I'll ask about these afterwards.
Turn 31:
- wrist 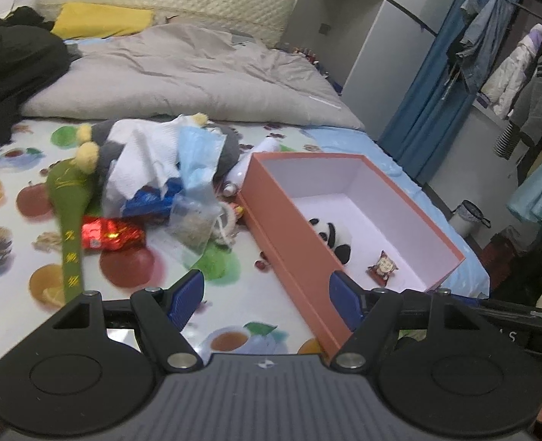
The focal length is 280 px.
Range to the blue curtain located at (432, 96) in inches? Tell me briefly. 78.9 in, roughly.
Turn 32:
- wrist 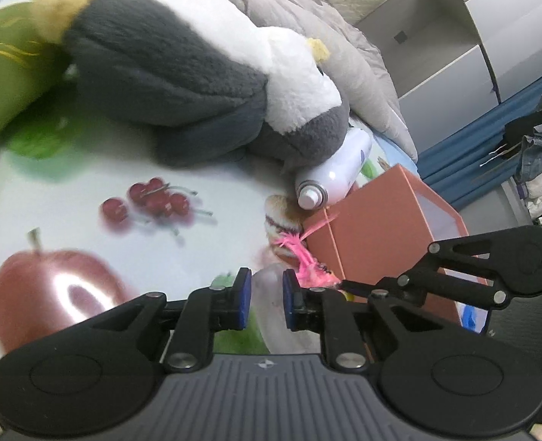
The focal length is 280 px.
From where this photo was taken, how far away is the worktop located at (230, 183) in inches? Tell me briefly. Roughly 10.0 in.
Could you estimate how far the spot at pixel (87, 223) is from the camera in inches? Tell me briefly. 5.9 in, roughly.
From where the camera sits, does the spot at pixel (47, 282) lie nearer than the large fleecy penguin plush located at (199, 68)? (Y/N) Y
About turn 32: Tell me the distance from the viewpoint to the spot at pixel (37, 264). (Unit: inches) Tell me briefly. 4.6 in or so.
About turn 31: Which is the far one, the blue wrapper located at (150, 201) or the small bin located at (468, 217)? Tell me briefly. The farther one is the small bin.
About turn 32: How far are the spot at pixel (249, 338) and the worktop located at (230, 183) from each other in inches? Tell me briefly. They're about 5.3 in apart.
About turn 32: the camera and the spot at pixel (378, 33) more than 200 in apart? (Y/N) N
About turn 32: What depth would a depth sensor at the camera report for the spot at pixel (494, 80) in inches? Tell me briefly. Maybe 56.3 in.
